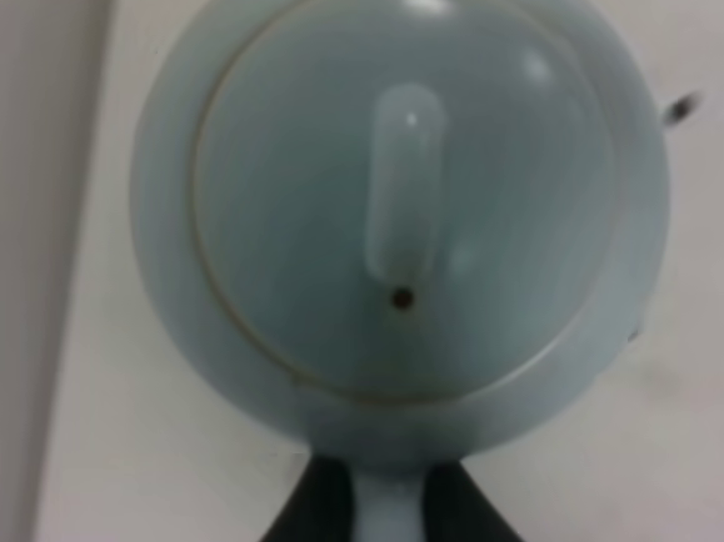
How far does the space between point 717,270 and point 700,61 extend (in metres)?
0.072

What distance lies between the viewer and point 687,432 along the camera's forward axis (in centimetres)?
26.0

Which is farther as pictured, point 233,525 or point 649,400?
point 233,525

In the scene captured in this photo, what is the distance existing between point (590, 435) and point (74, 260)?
260 millimetres

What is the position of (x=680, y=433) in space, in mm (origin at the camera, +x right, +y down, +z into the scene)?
(109, 56, 261)

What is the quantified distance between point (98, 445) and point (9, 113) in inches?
7.22

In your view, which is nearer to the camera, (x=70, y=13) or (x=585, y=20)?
(x=585, y=20)

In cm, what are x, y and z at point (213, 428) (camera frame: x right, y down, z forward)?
(-6.7, 7.1, 34.1)

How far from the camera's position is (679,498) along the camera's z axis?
10.19 inches

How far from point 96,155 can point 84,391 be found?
118 mm

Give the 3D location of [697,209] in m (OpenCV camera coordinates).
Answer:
(0.115, -0.021, 0.263)

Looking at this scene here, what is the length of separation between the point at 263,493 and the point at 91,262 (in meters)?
0.145

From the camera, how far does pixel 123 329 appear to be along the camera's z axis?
365 mm

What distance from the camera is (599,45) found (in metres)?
0.275

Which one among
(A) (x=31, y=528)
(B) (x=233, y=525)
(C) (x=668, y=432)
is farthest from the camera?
(A) (x=31, y=528)

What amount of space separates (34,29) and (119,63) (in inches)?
2.63

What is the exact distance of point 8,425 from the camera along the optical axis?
39.7 cm

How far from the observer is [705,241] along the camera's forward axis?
261 mm

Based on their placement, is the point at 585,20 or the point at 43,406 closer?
the point at 585,20

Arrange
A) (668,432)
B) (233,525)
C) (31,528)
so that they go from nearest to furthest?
(668,432), (233,525), (31,528)

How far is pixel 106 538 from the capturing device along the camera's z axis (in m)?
0.361

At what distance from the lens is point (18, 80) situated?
16.11 inches

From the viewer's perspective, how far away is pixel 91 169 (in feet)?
1.263
